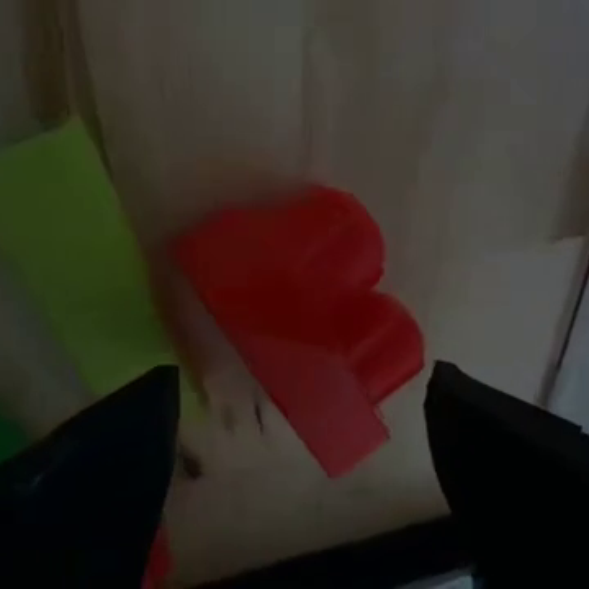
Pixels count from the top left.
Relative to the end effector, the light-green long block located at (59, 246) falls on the left.
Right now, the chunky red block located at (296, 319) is 1.4 cm from the gripper tips.
